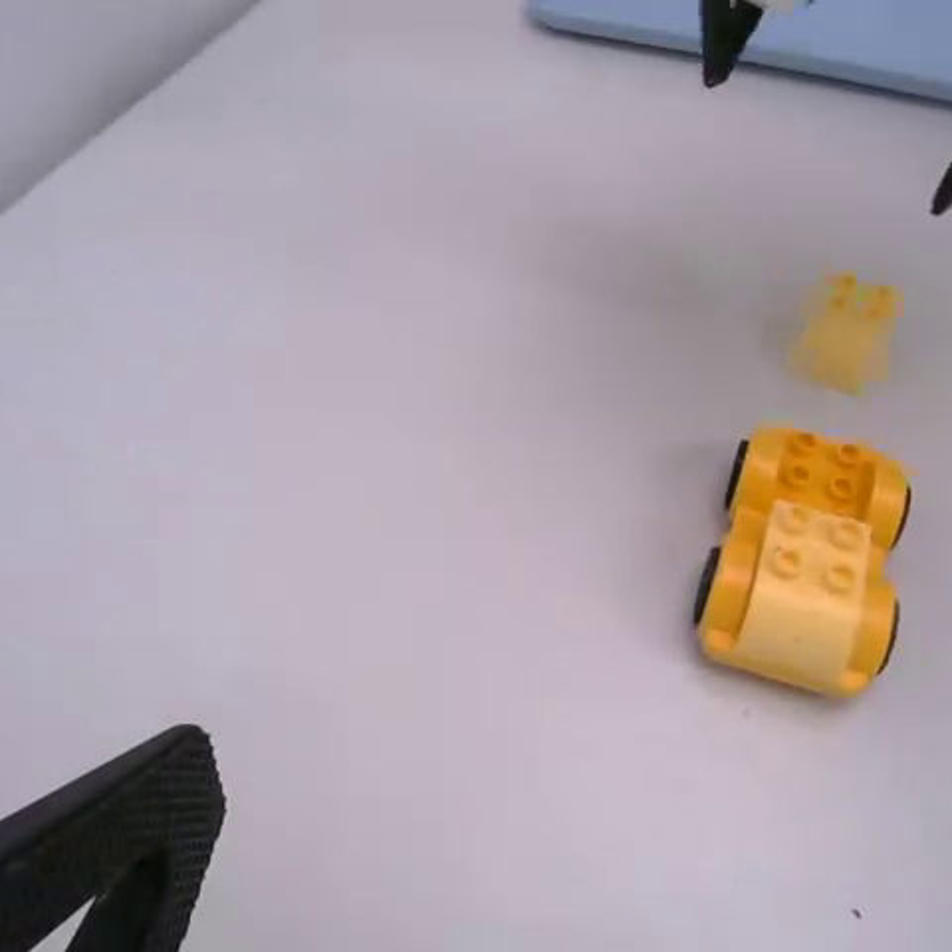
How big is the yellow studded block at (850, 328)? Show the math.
True size ≈ 4.8 cm
Opposite edges: (831, 387), (865, 284)
Size in the image = √((865 - 831)² + (387 - 284)²) = 108 px
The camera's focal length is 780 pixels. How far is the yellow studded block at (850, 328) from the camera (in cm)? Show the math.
Depth = focal length × true size / size in the image = 780 × 4.8 / 108 = 34.7 cm
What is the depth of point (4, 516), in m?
0.281
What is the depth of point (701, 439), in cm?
31.1
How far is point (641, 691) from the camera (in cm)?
25.1
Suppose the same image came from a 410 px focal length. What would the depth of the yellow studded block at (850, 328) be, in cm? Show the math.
Depth = focal length × true size / size in the image = 410 × 4.8 / 108 = 18.2 cm
